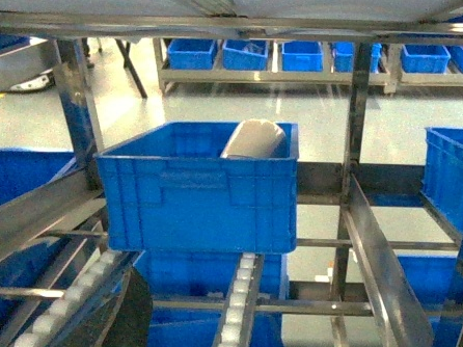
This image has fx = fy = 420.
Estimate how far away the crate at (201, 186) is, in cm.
65.9
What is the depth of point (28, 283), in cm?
90.6
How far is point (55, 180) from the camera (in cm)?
91.4
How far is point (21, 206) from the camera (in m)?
0.802
